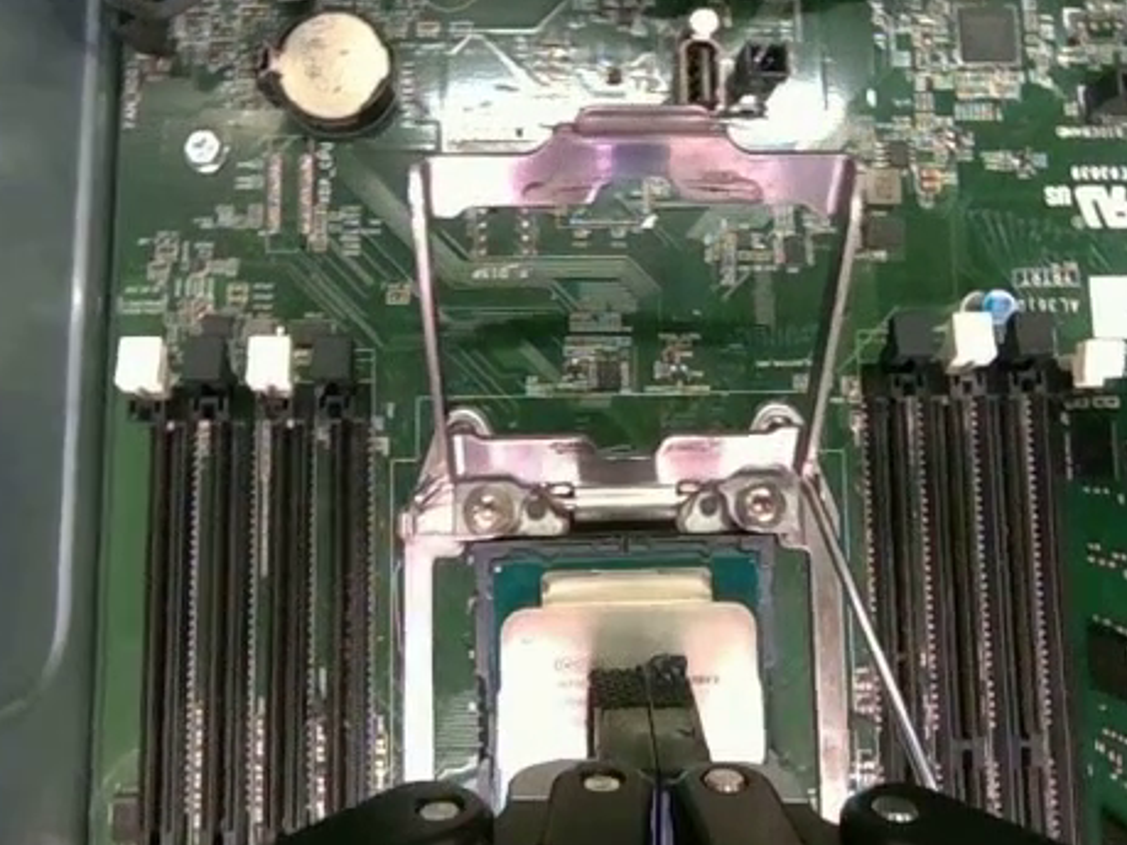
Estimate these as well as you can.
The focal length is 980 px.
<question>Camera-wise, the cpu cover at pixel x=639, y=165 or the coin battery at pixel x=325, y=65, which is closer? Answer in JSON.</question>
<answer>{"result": "cpu cover"}</answer>
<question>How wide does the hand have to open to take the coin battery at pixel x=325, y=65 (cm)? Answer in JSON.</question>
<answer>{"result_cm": 2.4}</answer>
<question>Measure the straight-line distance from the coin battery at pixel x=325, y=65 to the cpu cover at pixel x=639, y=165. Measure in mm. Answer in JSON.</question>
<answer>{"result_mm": 72}</answer>
